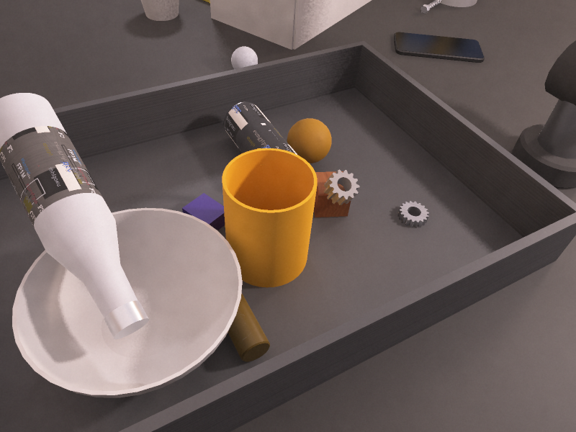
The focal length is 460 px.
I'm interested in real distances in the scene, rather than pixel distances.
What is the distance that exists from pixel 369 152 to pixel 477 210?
0.16m

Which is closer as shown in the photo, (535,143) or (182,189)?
(182,189)

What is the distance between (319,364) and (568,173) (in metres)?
0.43

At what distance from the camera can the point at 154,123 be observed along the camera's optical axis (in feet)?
1.99

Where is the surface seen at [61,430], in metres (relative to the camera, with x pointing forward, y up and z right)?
(0.369, -0.170, -0.180)

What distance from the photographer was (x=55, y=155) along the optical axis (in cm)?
39.4

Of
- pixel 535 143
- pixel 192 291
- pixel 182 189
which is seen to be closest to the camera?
pixel 192 291

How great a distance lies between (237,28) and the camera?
0.87 m

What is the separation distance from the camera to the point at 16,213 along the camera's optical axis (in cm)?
52.2

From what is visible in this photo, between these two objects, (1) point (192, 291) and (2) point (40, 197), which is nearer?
(2) point (40, 197)

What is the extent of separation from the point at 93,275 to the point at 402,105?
1.543ft

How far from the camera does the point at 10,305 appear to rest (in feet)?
1.45

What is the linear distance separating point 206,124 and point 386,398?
427 millimetres

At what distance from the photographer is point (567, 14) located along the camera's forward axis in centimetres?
99.8

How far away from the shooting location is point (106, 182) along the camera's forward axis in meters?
0.56

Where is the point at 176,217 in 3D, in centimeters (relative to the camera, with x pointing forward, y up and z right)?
(45.2, -0.1, -10.8)

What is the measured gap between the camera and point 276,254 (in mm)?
434

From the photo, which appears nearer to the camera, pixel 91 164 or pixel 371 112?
pixel 91 164

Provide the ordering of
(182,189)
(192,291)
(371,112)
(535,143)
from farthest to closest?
1. (371,112)
2. (535,143)
3. (182,189)
4. (192,291)

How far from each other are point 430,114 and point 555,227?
226 millimetres

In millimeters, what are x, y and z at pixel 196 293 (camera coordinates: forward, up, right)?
(448, -75, -89)

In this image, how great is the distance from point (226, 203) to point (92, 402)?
20.0 centimetres

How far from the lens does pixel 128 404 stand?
385 millimetres
